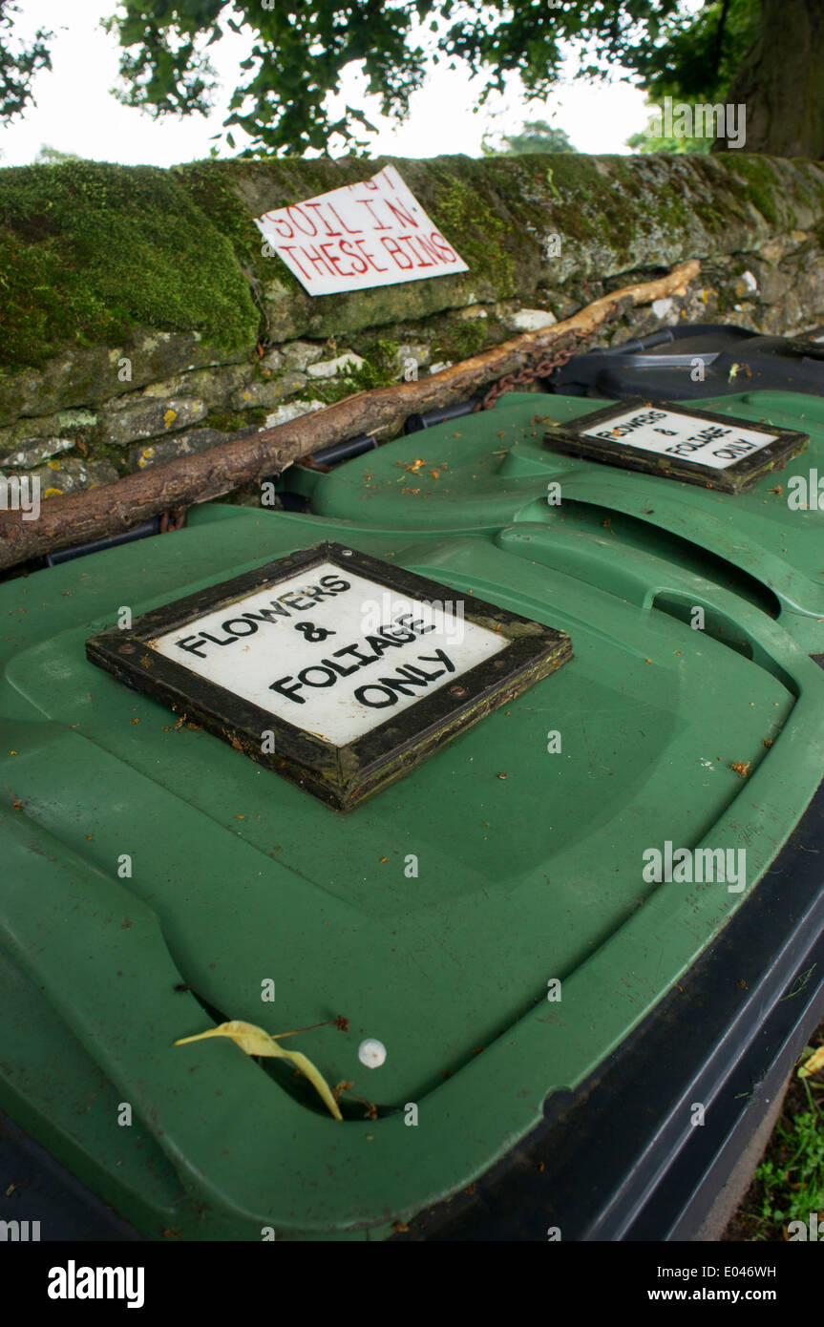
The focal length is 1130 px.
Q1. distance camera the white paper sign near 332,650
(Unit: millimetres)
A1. 805 millimetres

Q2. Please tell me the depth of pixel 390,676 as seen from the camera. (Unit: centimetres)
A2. 78.3 centimetres

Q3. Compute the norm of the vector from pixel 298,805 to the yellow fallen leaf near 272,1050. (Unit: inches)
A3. 6.6 inches

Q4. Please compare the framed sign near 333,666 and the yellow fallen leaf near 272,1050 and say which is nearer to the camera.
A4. the yellow fallen leaf

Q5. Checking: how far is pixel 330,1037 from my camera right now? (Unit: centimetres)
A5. 60.2 centimetres

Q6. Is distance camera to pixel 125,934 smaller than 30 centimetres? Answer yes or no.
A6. no

